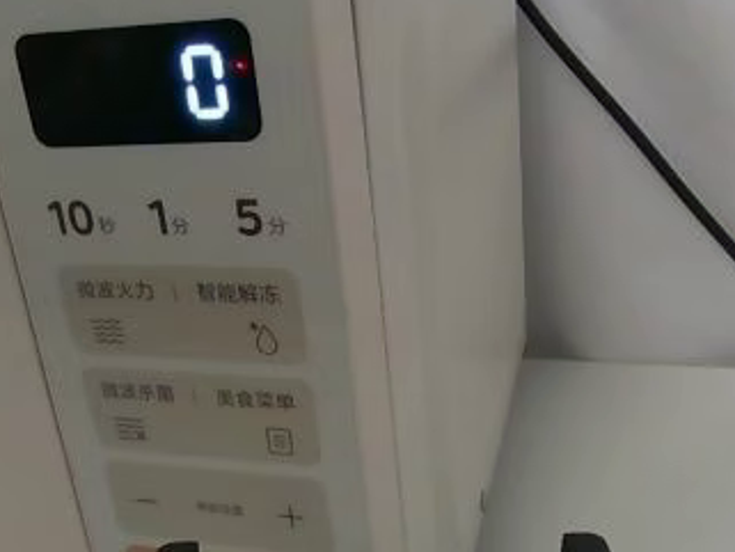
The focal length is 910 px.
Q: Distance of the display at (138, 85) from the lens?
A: 0.181 m
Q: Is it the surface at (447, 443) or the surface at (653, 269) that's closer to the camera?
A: The surface at (447, 443)
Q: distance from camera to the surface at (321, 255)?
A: 0.186 m
